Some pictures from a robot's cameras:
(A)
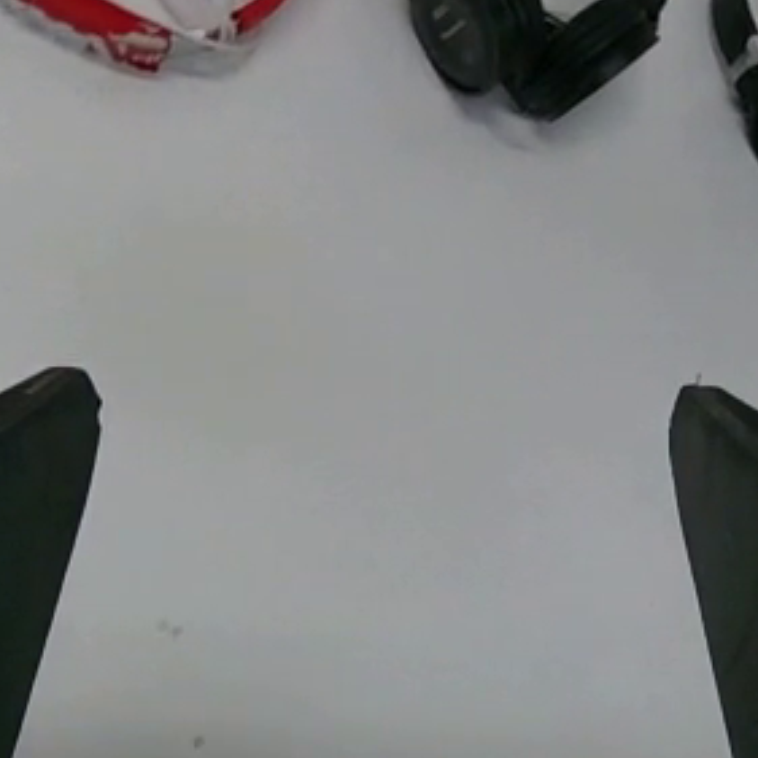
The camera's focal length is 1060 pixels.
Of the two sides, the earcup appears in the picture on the right.
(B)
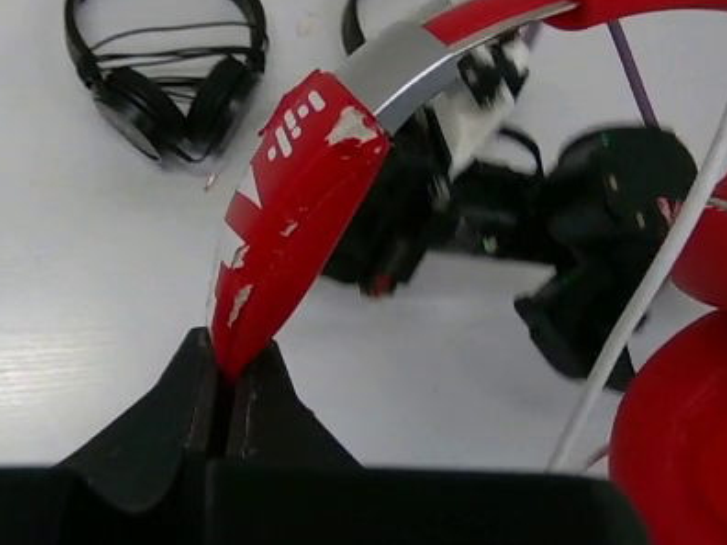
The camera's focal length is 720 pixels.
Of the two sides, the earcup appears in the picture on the left.
